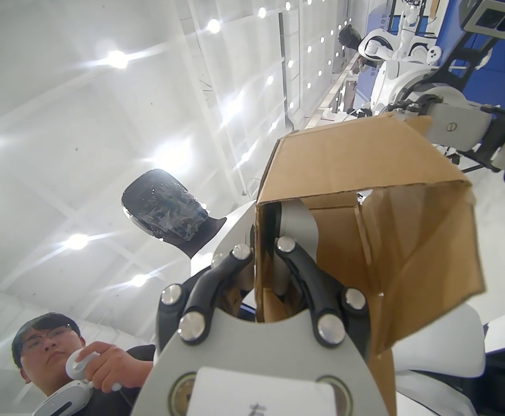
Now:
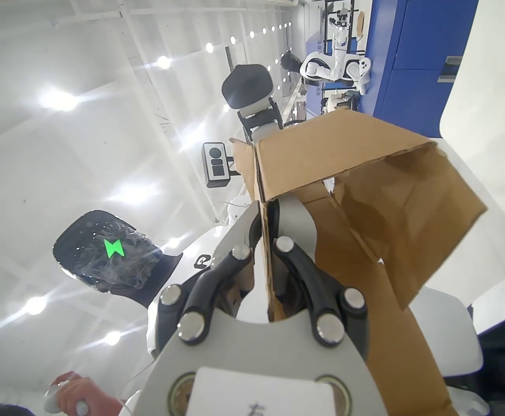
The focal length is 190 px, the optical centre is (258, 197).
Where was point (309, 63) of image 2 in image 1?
[370, 41]
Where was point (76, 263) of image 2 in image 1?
[140, 211]
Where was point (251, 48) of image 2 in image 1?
[306, 16]
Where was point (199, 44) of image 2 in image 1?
[251, 8]
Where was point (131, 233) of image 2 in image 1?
[184, 193]
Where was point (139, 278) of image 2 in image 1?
[189, 232]
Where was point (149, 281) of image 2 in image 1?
[196, 236]
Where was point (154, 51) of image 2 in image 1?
[206, 15]
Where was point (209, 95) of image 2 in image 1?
[255, 64]
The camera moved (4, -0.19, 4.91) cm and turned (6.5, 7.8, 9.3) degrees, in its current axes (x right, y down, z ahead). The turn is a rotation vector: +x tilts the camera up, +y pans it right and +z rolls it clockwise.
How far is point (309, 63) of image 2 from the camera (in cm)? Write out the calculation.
Match in image 1: (370, 41)
Lens distortion: too large to triangulate
Estimated depth: about 186.9 cm
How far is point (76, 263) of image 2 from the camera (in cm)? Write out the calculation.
Match in image 1: (140, 211)
Lens distortion: too large to triangulate
Estimated depth: about 37.1 cm
